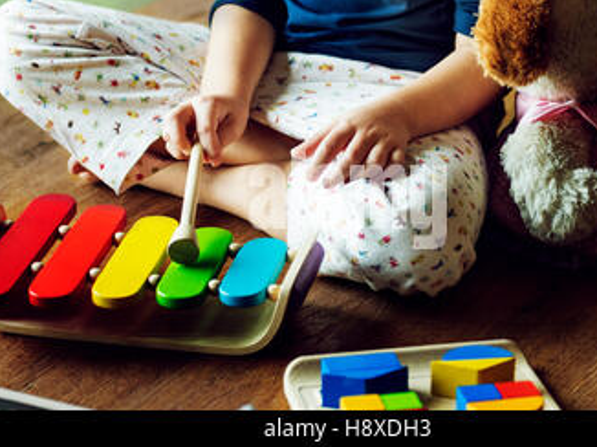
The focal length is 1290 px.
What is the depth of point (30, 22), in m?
1.124
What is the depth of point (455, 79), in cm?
105.4
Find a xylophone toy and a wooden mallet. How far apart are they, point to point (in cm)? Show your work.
Xylophone toy: at (125, 279), depth ≈ 96.6 cm
Wooden mallet: at (187, 218), depth ≈ 98.9 cm
Offset across the image ≈ 6.3 cm
Depth offset = 98.9 − 96.6 = 2.3 cm
Total distance = √(offset across the image² + depth offset²) = √(6.3² + 2.3²) = 6.7 cm
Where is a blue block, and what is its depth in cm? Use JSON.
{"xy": [361, 376], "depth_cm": 89.2}
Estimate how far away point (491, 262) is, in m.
1.080
